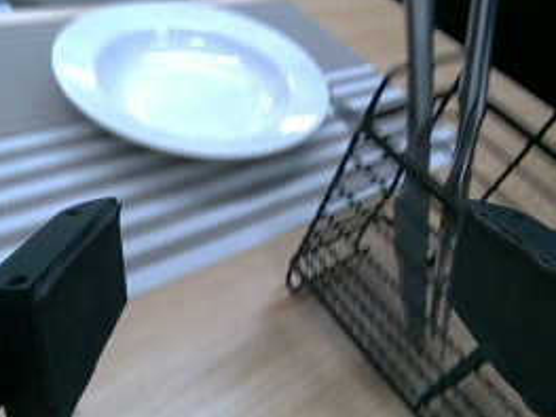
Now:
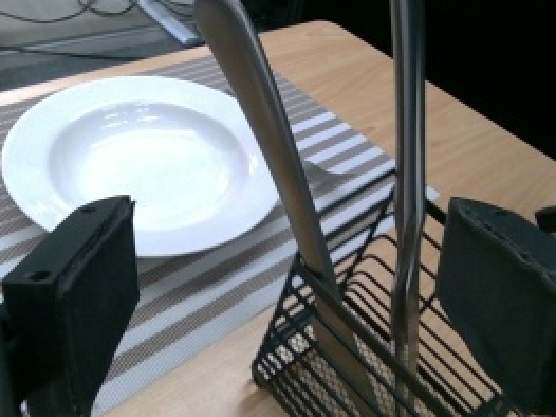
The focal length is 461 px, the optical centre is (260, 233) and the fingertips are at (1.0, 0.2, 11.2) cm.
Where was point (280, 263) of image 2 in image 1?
[316, 187]
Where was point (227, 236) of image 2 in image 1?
[267, 150]
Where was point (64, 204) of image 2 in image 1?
[111, 102]
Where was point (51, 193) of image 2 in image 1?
[99, 92]
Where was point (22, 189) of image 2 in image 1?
[71, 84]
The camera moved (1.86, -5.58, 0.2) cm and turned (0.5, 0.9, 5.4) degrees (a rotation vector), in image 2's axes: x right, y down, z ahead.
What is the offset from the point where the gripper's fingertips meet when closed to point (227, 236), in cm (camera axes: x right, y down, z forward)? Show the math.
Same point in image 1: (267, 150)
Lens distortion: small
With the camera's turn undone = (267, 150) rotated by (-0.5, -0.9, -5.4) degrees = (252, 154)
Disparity in y = 154 − 236 = -82 px
Pixels from centre = 154 − 233 = -79 px
Depth = (focal length × move down − pixels from centre × move ahead) ÷ disparity = (461 × (-5.58) − (-79) × 0.2) ÷ (-82) = (-2572.38 − (-15.8)) ÷ (-82) = -2556.58 ÷ (-82) = 31.2 cm
Right of the camera = (x − centre x) × depth ÷ focal length = (227 − 260) × 31.2 ÷ 461 = -2.2 cm
Down from the camera = (y − centre y) × depth ÷ focal length = (236 − 233) × 31.2 ÷ 461 = 0.2 cm
From the fingertips = (right, down, depth) − fingertips = (-2.2, 0.2, 31.2) − (1.0, 0.2, 11.2) = (-3.2, 0.0, 20.0) cm
Would the fingertips close on that exact spot? no
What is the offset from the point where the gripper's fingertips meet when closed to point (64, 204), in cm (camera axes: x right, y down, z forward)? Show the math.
Same point in image 1: (111, 102)
Lens distortion: small
With the camera's turn undone = (111, 102) rotated by (-0.5, -0.9, -5.4) degrees = (92, 121)
Disparity in y = 121 − 204 = -83 px
Pixels from centre = 121 − 233 = -112 px
Depth = (focal length × move down − pixels from centre × move ahead) ÷ disparity = (461 × (-5.58) − (-112) × 0.2) ÷ (-83) = (-2572.38 − (-22.4)) ÷ (-83) = -2549.98 ÷ (-83) = 30.7 cm
Right of the camera = (x − centre x) × depth ÷ focal length = (64 − 260) × 30.7 ÷ 461 = -13.1 cm
Down from the camera = (y − centre y) × depth ÷ focal length = (204 − 233) × 30.7 ÷ 461 = -1.9 cm
From the fingertips = (right, down, depth) − fingertips = (-13.1, -1.9, 30.7) − (1.0, 0.2, 11.2) = (-14.1, -2.1, 19.5) cm
Would the fingertips close on that exact spot? no
